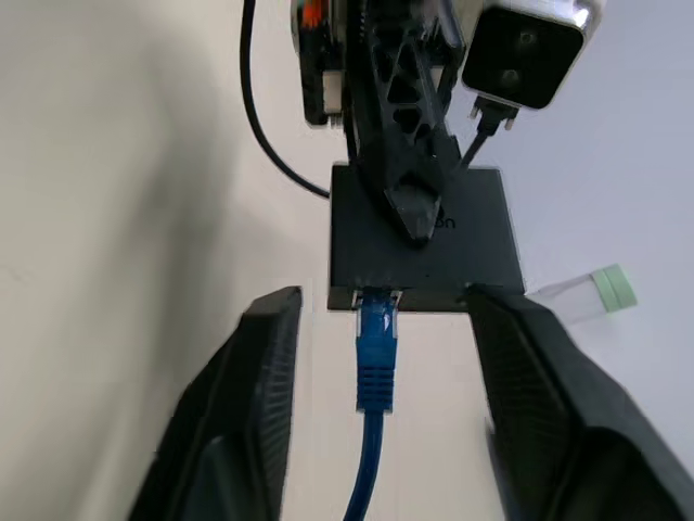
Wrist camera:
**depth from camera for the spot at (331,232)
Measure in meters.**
0.117

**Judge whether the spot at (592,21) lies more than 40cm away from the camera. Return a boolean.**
false

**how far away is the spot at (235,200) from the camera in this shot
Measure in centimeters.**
28.2

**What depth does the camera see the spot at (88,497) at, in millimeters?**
143

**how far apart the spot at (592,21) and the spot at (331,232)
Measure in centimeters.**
13.4

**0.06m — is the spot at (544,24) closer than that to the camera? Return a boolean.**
false

